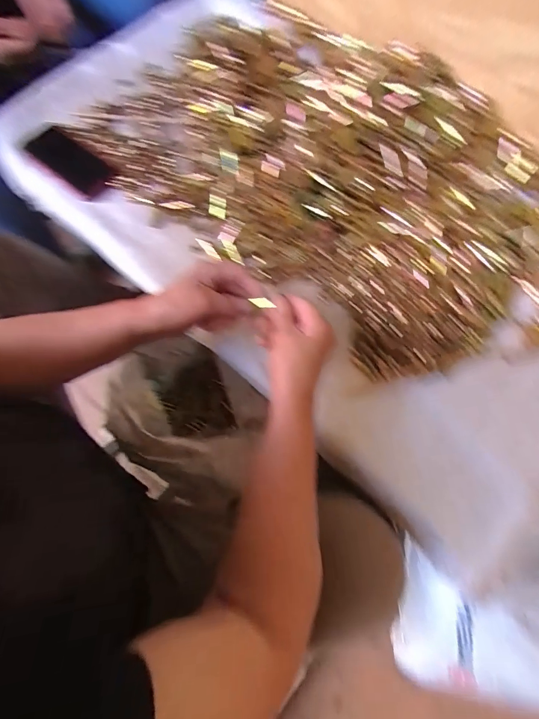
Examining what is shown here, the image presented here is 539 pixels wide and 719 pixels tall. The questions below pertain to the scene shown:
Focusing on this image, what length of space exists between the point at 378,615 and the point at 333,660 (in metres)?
0.709

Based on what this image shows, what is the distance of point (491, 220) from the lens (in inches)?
21.31

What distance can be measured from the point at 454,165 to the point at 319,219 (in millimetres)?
240

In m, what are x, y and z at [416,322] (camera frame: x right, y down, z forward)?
(0.188, -0.047, 0.454)

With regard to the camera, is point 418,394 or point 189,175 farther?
point 189,175

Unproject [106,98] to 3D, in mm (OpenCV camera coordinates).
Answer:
(-254, -405, 552)

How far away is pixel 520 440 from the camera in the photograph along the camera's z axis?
1.397ft

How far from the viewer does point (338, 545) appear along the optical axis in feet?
1.335

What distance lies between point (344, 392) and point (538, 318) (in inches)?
10.94

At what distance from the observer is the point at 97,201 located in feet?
1.685

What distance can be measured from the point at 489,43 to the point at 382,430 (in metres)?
0.546

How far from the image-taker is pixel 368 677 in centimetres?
83.9

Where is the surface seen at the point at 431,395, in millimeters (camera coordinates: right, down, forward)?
(208, 47, 457)

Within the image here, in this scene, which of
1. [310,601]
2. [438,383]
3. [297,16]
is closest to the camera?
[310,601]

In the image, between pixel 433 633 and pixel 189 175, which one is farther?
pixel 433 633

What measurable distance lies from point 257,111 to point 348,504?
58.2cm

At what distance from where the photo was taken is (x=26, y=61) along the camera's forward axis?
0.551 meters

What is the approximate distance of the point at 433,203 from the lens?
1.834 feet

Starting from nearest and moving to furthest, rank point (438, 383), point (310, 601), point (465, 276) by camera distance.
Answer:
1. point (310, 601)
2. point (438, 383)
3. point (465, 276)

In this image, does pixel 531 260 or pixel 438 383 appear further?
pixel 531 260

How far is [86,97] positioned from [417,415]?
68.1 centimetres

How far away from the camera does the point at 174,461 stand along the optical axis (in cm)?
49.5

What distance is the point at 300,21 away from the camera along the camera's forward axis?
1.924 ft
